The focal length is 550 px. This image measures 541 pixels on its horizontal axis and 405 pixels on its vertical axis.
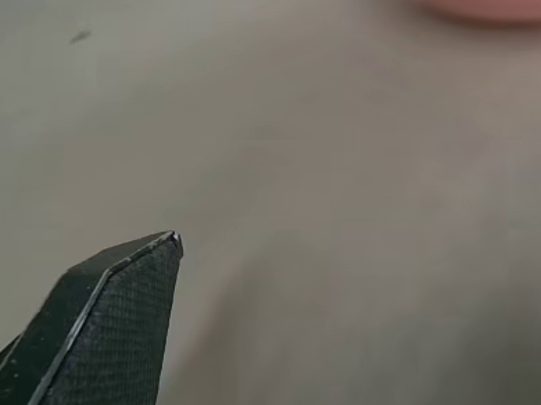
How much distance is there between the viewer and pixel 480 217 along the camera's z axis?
119mm

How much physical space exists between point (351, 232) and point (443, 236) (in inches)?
0.84

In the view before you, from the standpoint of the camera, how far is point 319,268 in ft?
0.406

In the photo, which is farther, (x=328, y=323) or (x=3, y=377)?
(x=328, y=323)

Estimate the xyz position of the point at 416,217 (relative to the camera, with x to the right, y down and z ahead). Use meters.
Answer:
(0.034, 0.003, 0.126)

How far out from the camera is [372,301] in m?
0.115

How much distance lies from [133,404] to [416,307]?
59mm

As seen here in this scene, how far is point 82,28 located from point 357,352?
205mm

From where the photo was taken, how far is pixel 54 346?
0.065 metres

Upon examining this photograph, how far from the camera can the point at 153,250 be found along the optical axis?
95 mm

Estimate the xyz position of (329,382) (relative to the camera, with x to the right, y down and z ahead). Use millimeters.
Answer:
(12, 35, 106)

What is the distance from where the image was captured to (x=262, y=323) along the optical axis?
0.387 feet

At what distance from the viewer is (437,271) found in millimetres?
114

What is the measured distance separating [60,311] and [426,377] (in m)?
0.064

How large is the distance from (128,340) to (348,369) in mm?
47

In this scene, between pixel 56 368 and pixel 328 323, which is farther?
pixel 328 323

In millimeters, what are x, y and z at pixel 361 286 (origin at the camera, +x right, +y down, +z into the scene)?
(20, 18, 118)

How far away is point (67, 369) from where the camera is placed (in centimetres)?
6.4

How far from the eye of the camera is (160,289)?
9.4cm

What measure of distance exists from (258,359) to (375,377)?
0.96 inches
